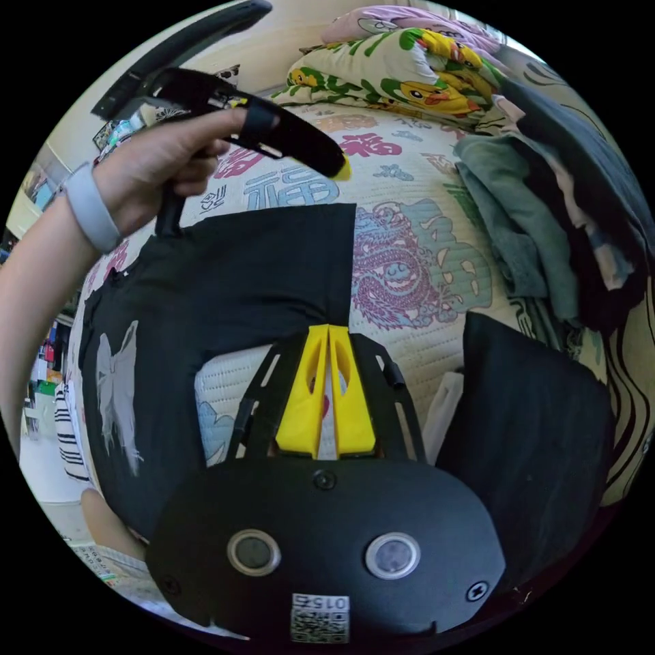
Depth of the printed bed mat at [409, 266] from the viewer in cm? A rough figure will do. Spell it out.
twenty-two centimetres
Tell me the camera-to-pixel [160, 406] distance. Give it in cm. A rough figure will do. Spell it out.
twenty-two centimetres
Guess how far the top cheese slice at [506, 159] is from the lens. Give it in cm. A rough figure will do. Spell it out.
not visible
